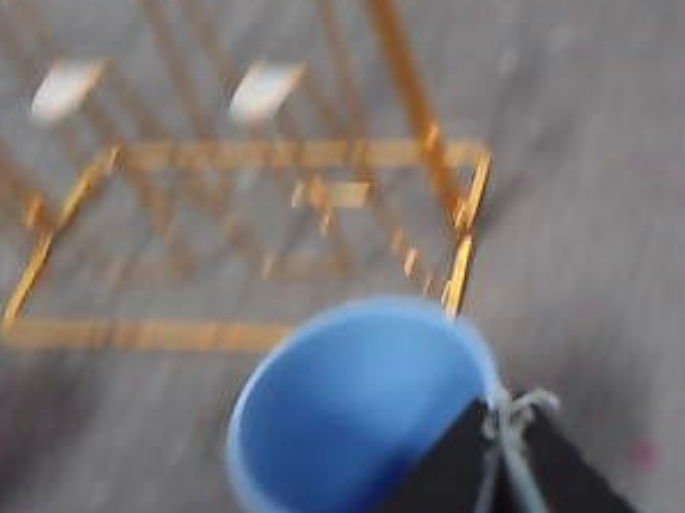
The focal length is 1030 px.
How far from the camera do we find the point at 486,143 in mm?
534

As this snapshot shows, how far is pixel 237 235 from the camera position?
0.538m

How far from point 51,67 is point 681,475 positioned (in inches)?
19.15

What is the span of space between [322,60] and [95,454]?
265mm

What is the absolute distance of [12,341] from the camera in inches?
21.13

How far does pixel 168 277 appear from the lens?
1.753ft

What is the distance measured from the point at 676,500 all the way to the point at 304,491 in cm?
13.8

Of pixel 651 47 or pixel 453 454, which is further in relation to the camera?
pixel 651 47

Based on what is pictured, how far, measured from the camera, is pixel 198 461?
1.503ft

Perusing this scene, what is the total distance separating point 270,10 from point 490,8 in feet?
0.483

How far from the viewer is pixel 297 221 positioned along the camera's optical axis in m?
0.534

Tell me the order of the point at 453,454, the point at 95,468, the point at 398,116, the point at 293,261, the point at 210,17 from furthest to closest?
the point at 210,17 > the point at 398,116 > the point at 293,261 > the point at 95,468 > the point at 453,454

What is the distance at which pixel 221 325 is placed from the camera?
1.651 ft

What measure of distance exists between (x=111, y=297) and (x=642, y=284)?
0.260 metres

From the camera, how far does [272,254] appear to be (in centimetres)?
52.4

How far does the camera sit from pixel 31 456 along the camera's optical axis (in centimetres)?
48.6

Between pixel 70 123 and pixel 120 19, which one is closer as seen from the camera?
pixel 70 123

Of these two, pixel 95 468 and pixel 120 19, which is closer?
pixel 95 468

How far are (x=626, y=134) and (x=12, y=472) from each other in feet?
1.059

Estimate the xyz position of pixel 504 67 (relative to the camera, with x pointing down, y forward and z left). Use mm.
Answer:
(-105, 568, -89)

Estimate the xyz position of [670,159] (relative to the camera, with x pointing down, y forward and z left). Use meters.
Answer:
(-0.047, 0.488, -0.159)

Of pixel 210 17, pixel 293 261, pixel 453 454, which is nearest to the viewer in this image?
pixel 453 454

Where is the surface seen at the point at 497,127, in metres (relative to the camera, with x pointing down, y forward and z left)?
(-0.068, 0.539, -0.081)
